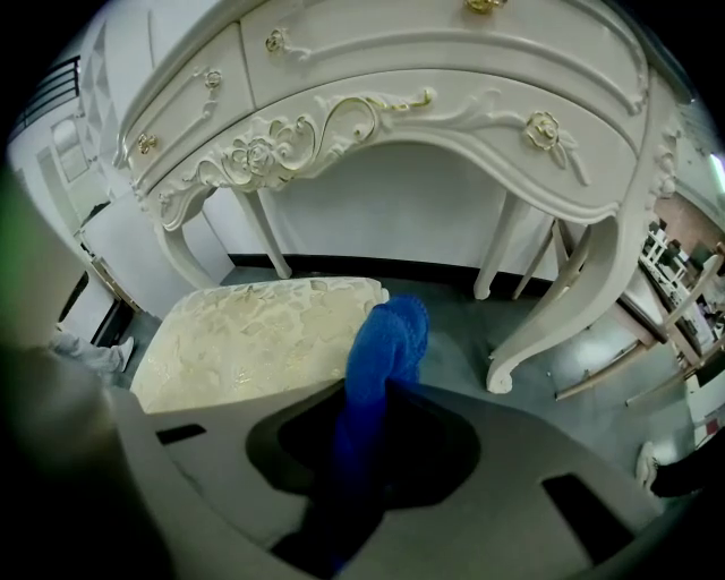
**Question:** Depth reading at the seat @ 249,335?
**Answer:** 13.8cm

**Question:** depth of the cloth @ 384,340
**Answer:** 9.7cm

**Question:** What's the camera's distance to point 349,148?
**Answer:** 12.0cm

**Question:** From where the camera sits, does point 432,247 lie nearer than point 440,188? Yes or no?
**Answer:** No

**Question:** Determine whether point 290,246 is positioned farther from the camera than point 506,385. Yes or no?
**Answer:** Yes

